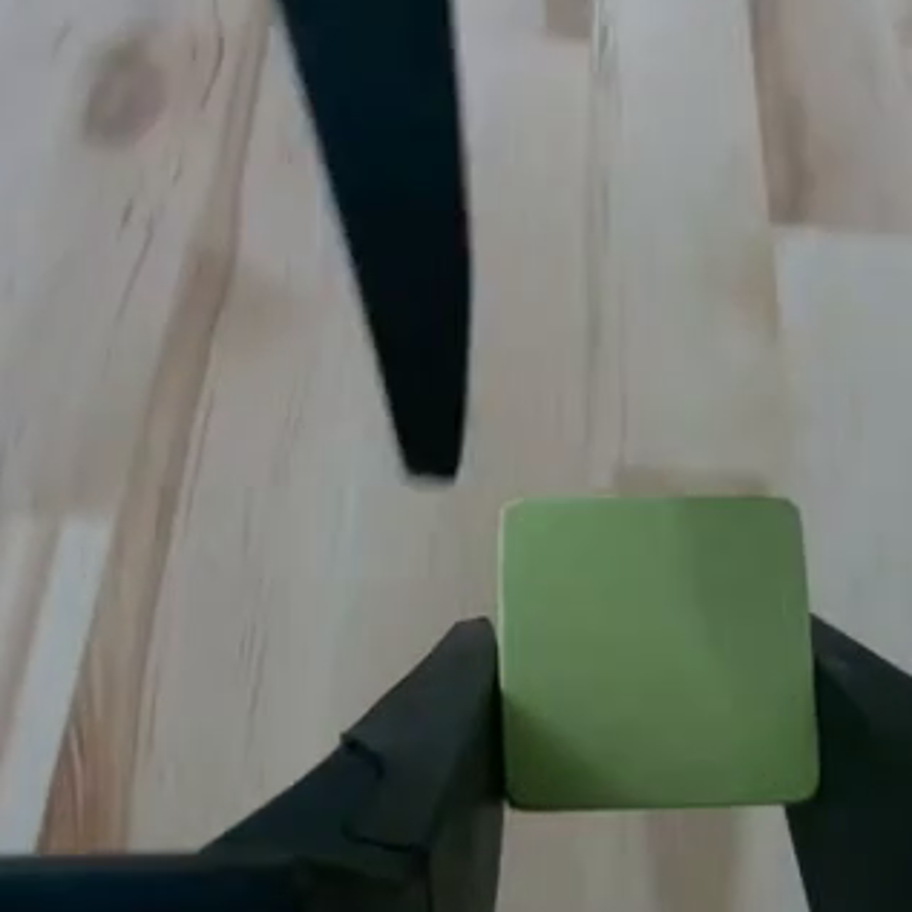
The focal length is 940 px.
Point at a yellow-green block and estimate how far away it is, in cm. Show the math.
Location: (651, 617)
Endpoints: (502, 656), (810, 648)
Apparent span = √((810 - 502)² + (656 - 648)²) = 308 px
True span ≈ 2.9 cm
Depth = focal length × true span / apparent span = 940 × 2.9 / 308 = 8.9 cm
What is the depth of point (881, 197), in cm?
23.2
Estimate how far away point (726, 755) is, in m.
0.085
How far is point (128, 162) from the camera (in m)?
0.212
